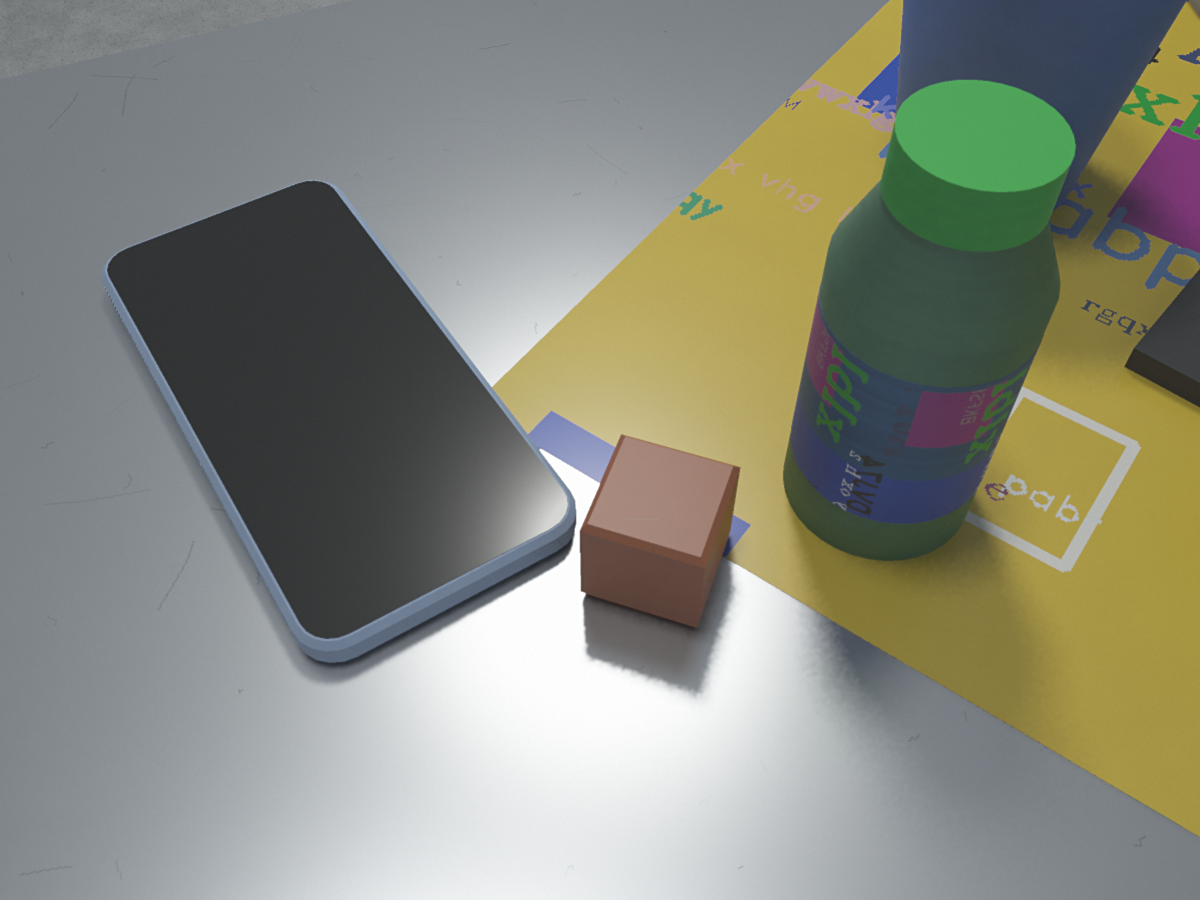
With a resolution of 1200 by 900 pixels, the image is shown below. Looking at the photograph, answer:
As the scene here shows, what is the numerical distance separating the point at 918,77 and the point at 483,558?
0.562ft

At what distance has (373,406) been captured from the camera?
0.286 metres

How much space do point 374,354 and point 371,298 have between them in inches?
0.77

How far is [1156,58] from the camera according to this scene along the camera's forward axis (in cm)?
38.5

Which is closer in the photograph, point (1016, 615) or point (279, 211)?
point (1016, 615)

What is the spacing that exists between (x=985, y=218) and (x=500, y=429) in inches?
4.92

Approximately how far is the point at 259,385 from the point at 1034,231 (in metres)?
0.179

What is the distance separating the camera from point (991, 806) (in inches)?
9.25

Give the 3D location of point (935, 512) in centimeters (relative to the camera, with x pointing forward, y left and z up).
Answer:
(25.6, -7.1, -1.3)

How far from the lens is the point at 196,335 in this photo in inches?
11.81

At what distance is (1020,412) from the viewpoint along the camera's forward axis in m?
0.296

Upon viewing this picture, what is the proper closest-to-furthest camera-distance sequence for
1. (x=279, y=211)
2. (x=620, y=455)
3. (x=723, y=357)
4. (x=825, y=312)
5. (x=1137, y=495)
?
(x=825, y=312)
(x=620, y=455)
(x=1137, y=495)
(x=723, y=357)
(x=279, y=211)

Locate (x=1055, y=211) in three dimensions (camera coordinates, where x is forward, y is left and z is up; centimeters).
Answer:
(34.1, -12.9, 6.8)

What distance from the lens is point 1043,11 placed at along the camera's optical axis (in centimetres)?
27.5

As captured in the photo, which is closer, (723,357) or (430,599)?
(430,599)

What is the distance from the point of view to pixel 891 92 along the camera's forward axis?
14.73 inches

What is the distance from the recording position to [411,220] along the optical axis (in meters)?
0.338

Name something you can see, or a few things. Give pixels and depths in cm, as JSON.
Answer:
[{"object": "cube", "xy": [657, 529], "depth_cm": 24.2}, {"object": "bottle", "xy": [928, 320], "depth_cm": 21.2}]
